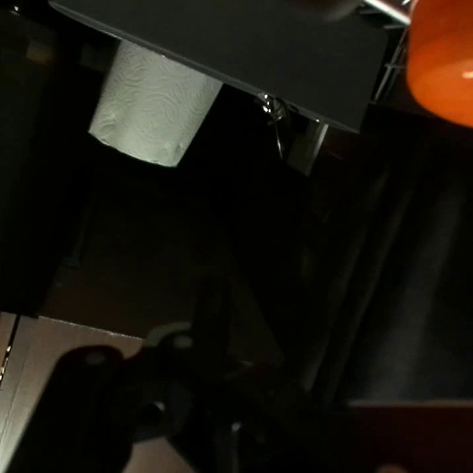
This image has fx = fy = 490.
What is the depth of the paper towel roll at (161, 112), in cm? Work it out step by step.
Real size ≈ 12.7 cm
Opposite edges: (103, 87), (197, 128)
Apparent size = √((197 - 103)² + (128 - 87)²) = 103 px
Depth = focal length · real size / apparent size = 490 · 12.7 / 103 = 60.4 cm
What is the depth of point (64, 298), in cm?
67.7
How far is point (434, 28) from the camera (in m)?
0.123
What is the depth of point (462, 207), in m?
0.363
